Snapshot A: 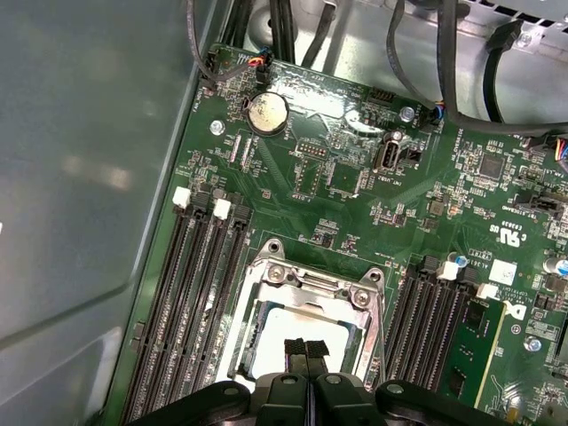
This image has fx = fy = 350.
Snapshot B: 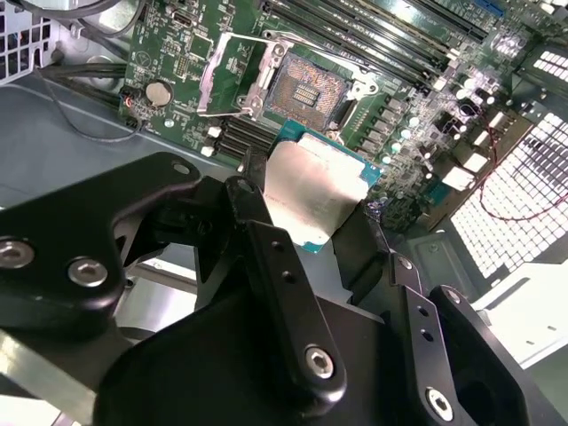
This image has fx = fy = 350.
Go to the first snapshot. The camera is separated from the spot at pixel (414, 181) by nineteen centimetres.
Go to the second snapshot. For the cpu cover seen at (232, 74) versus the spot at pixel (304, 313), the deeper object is the cpu cover seen at (232, 74).
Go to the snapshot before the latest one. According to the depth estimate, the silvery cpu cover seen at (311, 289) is eighteen centimetres from the camera.
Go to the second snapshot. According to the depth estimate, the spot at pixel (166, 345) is six centimetres from the camera.
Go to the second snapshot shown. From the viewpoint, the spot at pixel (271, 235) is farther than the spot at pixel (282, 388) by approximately three centimetres.
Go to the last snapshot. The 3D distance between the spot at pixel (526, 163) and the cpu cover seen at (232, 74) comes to twenty-four centimetres.
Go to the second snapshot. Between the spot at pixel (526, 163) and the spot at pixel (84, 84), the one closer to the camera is the spot at pixel (526, 163).
